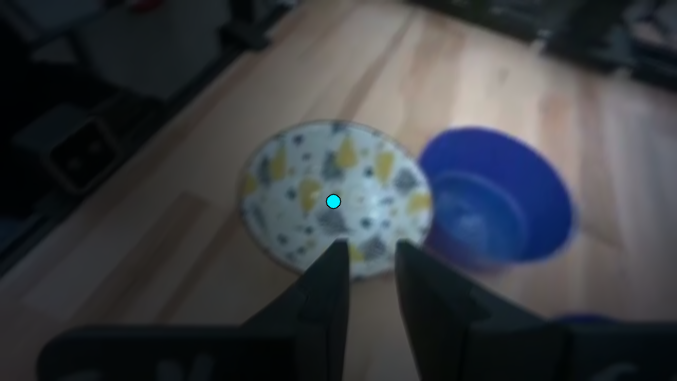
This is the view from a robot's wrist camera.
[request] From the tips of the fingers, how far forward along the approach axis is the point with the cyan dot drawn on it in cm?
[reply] 14.6 cm.
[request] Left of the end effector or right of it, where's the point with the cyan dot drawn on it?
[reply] Left, no doubt.
